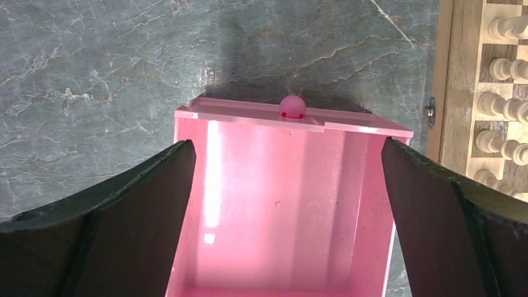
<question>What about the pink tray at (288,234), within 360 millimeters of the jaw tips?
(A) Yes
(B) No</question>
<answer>(A)</answer>
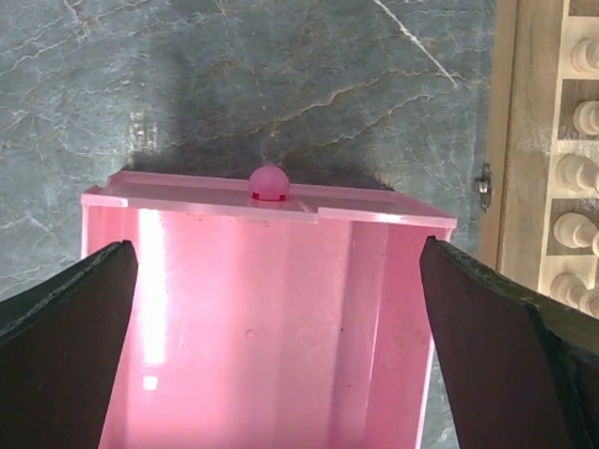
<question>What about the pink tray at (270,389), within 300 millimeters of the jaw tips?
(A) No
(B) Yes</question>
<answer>(B)</answer>
